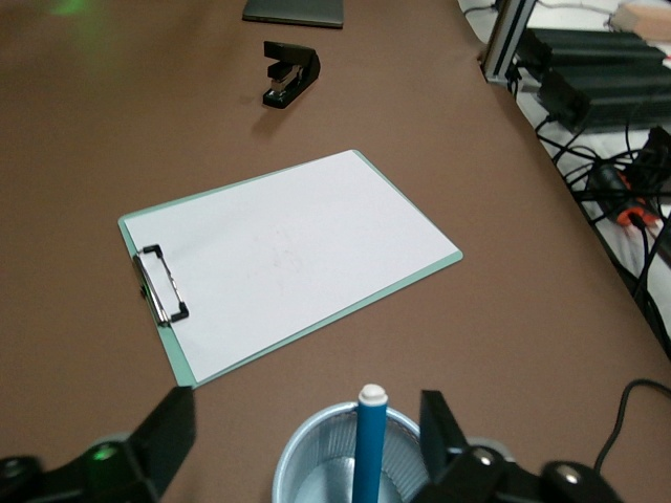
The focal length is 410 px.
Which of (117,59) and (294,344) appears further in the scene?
(117,59)

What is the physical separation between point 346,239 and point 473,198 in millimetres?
185

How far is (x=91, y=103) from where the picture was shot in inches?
22.84

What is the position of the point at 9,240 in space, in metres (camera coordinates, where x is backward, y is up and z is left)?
(-0.403, 0.013, 0.329)

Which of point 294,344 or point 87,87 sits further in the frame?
point 87,87

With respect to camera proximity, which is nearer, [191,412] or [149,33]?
[191,412]

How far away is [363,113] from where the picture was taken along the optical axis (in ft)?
2.051

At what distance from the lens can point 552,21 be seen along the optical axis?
3.333 ft

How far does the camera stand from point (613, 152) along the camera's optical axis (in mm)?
631

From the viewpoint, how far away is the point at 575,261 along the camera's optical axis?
45.4cm

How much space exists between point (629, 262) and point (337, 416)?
0.428 meters

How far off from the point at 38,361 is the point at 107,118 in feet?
1.207

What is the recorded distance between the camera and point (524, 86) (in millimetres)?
755

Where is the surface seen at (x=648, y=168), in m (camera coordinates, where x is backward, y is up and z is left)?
(-0.514, 0.109, -0.397)

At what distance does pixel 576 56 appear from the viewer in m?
0.736

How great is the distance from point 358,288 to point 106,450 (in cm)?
30.4

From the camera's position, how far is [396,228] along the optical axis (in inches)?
18.14

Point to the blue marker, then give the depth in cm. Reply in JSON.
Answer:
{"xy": [366, 452], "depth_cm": 19.2}
